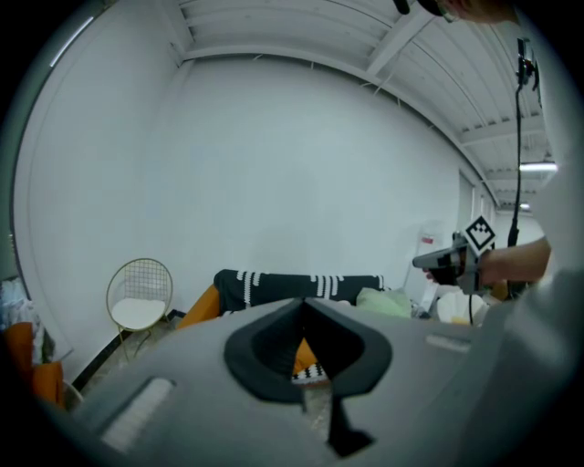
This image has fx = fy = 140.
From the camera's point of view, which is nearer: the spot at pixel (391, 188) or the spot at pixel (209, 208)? The spot at pixel (209, 208)
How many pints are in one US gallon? eight pints
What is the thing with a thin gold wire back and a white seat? a chair
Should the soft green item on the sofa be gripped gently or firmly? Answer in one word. Gently
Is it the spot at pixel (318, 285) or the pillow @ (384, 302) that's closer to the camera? The pillow @ (384, 302)
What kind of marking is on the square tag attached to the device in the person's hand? a black and white square code
